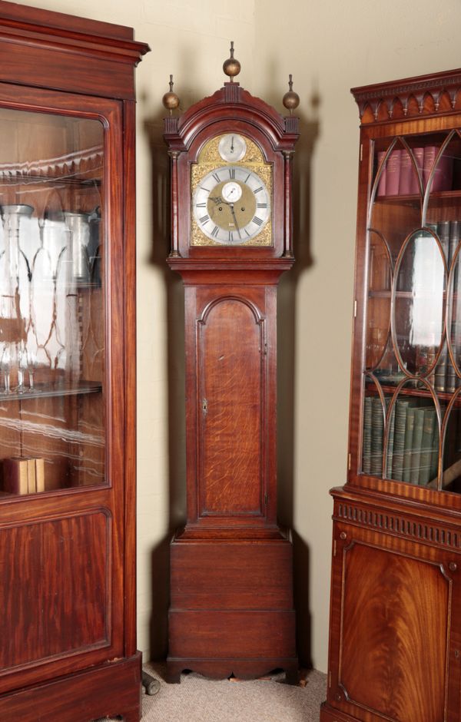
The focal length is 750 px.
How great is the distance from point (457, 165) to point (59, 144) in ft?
3.96

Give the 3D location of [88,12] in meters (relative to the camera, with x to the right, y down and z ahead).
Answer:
(-0.51, -1.26, 2.72)

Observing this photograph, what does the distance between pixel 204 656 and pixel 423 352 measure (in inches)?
56.1

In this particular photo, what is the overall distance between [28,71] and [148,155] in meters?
0.76

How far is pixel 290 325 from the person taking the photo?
303 cm

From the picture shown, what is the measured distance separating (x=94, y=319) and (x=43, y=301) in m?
0.17

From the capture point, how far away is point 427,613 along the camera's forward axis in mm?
2160

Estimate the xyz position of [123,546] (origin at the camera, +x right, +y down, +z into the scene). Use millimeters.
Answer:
(-360, 624, 2520)

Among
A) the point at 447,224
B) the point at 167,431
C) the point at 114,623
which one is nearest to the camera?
the point at 447,224

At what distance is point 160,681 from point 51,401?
1.21 m

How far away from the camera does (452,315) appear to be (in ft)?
6.89

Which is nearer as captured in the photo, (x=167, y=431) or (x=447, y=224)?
(x=447, y=224)

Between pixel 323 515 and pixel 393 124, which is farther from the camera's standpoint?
pixel 323 515

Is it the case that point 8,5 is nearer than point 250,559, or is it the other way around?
point 8,5

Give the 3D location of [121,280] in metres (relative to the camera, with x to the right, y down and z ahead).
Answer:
(-0.36, -0.26, 2.44)

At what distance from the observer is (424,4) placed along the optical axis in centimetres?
245

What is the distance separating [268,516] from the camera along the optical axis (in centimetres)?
276

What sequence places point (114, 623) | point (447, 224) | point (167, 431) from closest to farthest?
point (447, 224) → point (114, 623) → point (167, 431)

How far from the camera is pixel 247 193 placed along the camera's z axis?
2.63 metres

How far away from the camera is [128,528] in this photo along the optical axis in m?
2.52

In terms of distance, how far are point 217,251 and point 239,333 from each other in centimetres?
31

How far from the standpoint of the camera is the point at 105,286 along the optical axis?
7.97ft

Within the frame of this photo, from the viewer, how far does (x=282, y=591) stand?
108 inches
